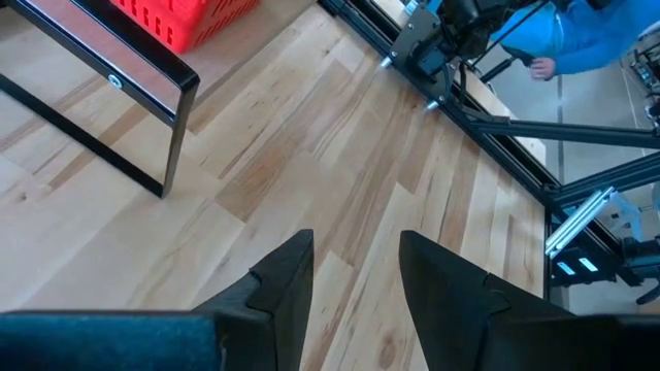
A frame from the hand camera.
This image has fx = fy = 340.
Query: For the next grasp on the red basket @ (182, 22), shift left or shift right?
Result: left
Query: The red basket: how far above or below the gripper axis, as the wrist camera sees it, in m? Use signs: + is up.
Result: +0.076
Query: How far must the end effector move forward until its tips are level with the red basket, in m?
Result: 0.081
